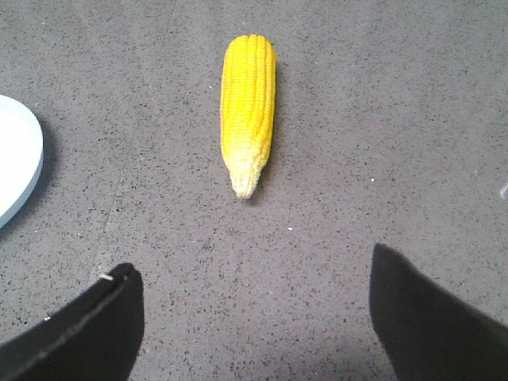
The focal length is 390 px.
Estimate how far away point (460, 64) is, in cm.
42.6
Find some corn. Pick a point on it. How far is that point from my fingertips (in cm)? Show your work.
Where the fingertips would meet: pixel (261, 288), depth ≈ 11.7 cm
Corn: pixel (248, 108), depth ≈ 33.0 cm
Ahead = object depth − fingertip depth = 33.0 − 11.7 = 21.3 cm
Right of the fingertips ≈ -0.5 cm
Down from the fingertips ≈ -9.4 cm
Total distance = √(ahead² + right² + down²) = √(21.3² + (-0.5)² + (-9.4)²) = 23.3 cm
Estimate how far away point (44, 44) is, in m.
0.457
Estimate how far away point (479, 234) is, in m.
0.307
